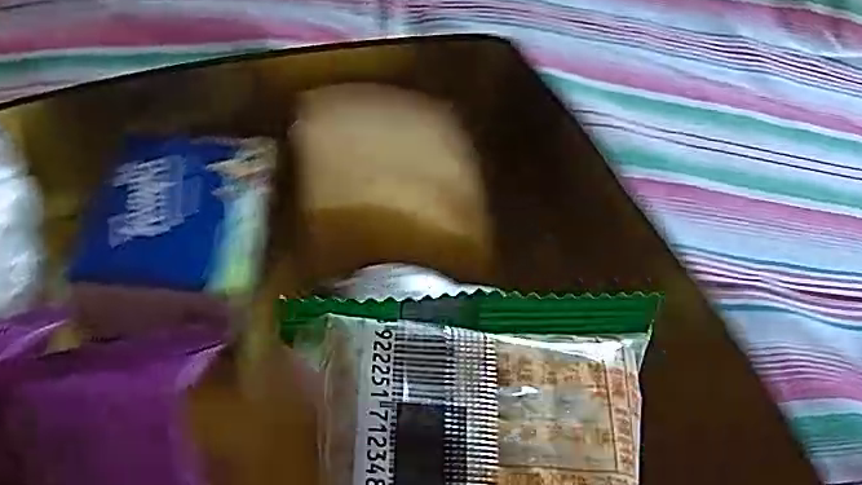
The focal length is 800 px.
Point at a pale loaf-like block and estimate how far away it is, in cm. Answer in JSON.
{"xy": [385, 181], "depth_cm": 23.5}
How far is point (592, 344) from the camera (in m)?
0.115
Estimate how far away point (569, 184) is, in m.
0.257
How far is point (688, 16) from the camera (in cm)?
43.0
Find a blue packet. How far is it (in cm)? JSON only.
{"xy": [172, 220], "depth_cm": 21.9}
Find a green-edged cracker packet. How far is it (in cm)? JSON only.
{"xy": [489, 466], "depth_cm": 10.5}
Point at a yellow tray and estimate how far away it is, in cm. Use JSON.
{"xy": [734, 414], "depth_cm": 20.1}
